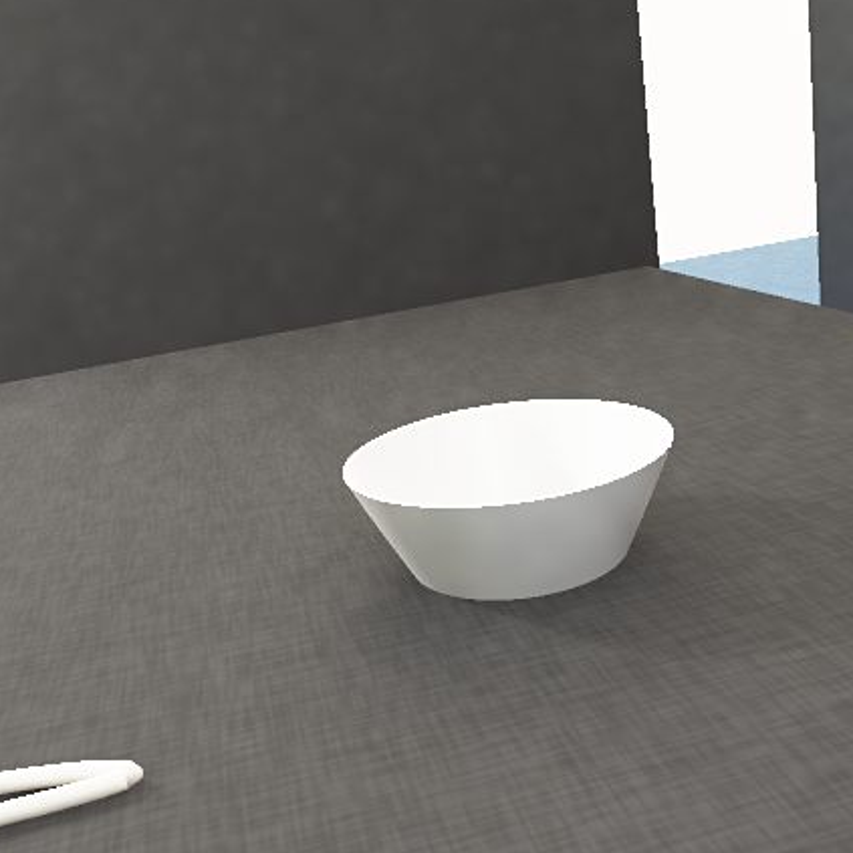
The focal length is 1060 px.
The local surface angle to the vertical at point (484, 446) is 25°.
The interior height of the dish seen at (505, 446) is 1.6 inches.
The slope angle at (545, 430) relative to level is 66°.
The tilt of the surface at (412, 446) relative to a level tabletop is 66°.
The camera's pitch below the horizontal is 16°.
